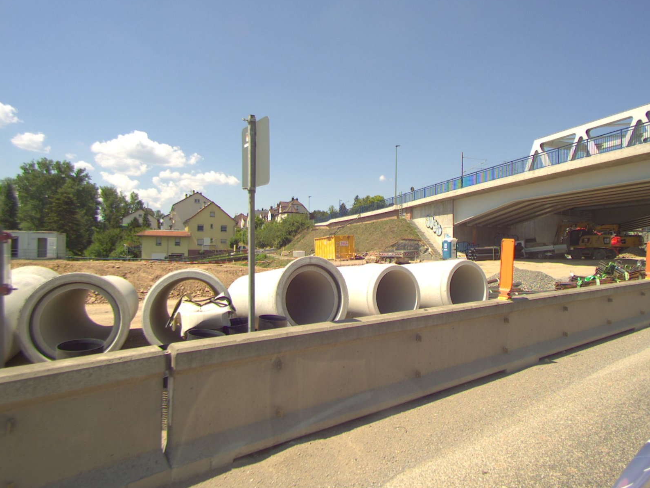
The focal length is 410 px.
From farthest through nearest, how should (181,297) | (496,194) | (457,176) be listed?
(457,176), (496,194), (181,297)

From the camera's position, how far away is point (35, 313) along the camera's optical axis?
556 cm

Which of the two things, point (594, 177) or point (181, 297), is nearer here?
point (181, 297)

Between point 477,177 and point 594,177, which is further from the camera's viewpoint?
point 477,177

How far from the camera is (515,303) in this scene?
39.4 feet

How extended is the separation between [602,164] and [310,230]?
55.4m

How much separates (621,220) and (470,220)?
29110 mm

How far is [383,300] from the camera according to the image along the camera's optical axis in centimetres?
802

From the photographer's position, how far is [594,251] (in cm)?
4196

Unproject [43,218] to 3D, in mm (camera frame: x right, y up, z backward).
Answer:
(-49438, 4294, -72710)

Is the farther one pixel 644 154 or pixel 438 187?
pixel 438 187

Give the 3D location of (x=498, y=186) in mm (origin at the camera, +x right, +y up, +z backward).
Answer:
(16525, 5281, -38168)

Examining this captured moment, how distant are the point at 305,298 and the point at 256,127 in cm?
491

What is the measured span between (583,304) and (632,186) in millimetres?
32060

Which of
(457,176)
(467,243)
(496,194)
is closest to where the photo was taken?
(496,194)

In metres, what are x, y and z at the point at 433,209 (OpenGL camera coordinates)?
(13.21, 4.08, -49.07)

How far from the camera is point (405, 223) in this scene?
163 ft

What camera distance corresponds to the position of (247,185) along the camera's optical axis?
3.21 meters

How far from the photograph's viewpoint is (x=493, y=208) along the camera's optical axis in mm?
39777

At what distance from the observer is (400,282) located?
7.58 meters

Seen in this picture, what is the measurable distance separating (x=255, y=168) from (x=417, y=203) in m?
50.6

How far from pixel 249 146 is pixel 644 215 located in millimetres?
68629

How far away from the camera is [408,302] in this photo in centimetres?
739
